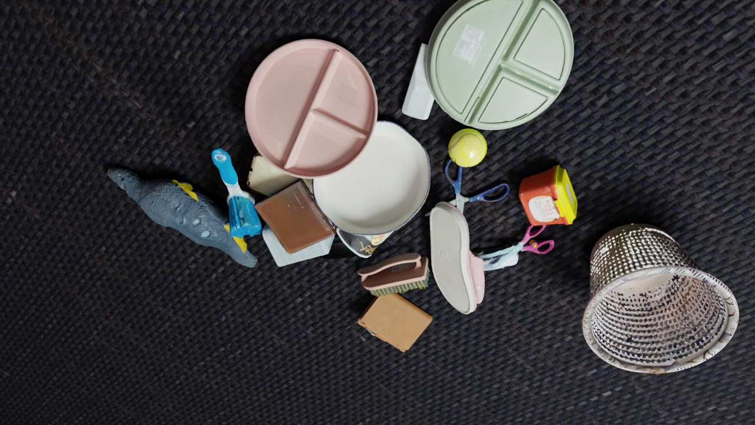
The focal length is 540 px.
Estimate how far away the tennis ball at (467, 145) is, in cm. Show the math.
Edges: (448, 147), (487, 147)
Physical size across the line of sight ≈ 6.7 cm
Apparent size = 487 - 448 = 39 px
Distance = focal length * physical size / apparent size = 540 * 6.7 / 39 = 92.8 cm
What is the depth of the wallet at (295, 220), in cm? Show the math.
Edges: (277, 192), (312, 245)
Physical size across the line of sight ≈ 11.6 cm
Apparent size = sqrt((312 - 277)^2 + (245 - 192)^2) = 64 px
Distance = focal length * physical size / apparent size = 540 * 11.6 / 64 = 97.9 cm
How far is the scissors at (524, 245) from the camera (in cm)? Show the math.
Edges: (483, 265), (552, 239)
Physical size across the line of sight ≈ 13.9 cm
Apparent size = sqrt((552 - 483)^2 + (265 - 239)^2) = 74 px
Distance = focal length * physical size / apparent size = 540 * 13.9 / 74 = 101.4 cm
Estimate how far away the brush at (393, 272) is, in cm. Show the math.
Edges: (361, 282), (428, 268)
Physical size across the line of sight ≈ 14.1 cm
Apparent size = sqrt((428 - 361)^2 + (282 - 268)^2) = 68 px
Distance = focal length * physical size / apparent size = 540 * 14.1 / 68 = 112.0 cm
